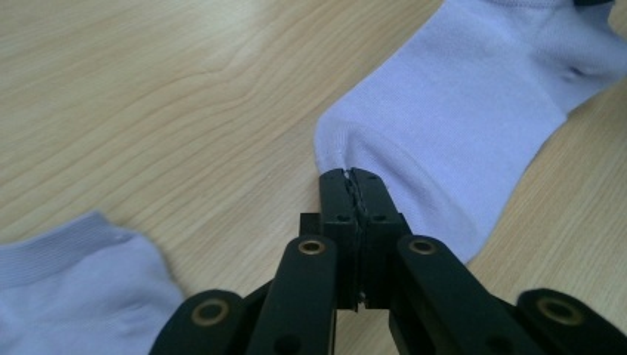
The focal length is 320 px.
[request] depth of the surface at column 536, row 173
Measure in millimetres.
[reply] 167 millimeters
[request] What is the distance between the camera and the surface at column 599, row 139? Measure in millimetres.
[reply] 178 millimeters
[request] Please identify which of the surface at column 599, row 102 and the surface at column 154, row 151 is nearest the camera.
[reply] the surface at column 154, row 151
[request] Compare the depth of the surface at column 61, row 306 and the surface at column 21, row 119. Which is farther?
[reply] the surface at column 21, row 119
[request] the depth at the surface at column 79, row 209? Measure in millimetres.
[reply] 147 millimeters
